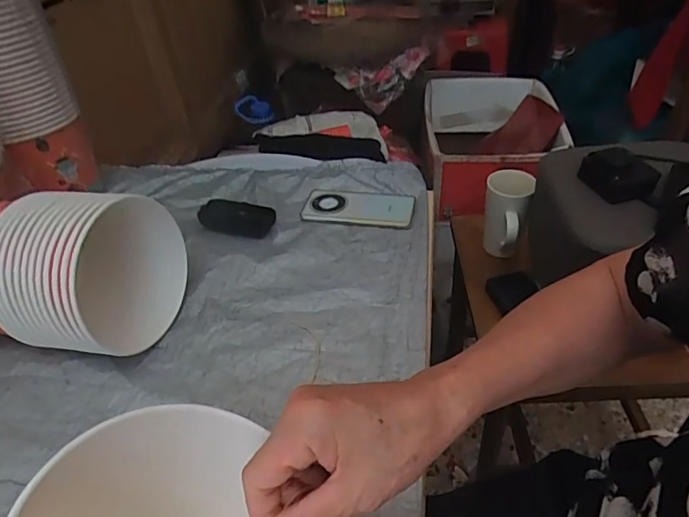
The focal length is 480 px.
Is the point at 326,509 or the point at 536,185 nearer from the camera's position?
the point at 326,509

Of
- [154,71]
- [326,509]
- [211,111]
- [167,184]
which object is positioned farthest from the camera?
[211,111]

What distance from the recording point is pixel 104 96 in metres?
1.06

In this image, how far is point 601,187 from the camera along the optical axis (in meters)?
0.65

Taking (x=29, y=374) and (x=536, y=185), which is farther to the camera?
(x=536, y=185)

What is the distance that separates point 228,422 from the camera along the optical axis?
0.31 m

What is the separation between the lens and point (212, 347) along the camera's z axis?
1.746ft

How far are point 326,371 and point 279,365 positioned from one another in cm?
5.0

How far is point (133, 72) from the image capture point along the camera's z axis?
1.07 metres

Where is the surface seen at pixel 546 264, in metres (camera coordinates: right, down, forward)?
(0.350, 0.011, 0.817)

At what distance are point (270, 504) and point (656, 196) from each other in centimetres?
64.3

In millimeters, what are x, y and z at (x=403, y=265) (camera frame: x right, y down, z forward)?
(76, 9, 615)

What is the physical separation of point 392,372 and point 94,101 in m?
0.93

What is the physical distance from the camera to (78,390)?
1.625ft

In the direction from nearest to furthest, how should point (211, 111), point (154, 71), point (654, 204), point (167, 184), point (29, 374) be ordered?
1. point (29, 374)
2. point (654, 204)
3. point (167, 184)
4. point (154, 71)
5. point (211, 111)

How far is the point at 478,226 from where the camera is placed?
940 millimetres

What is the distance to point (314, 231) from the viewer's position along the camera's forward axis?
676 mm

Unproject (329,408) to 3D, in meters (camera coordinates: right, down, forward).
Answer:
(-0.008, 0.079, 0.253)

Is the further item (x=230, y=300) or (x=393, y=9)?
(x=393, y=9)

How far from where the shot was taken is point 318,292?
0.58 metres

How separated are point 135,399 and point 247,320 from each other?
0.453ft

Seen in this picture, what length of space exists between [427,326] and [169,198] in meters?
0.44

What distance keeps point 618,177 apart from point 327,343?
46.0 cm
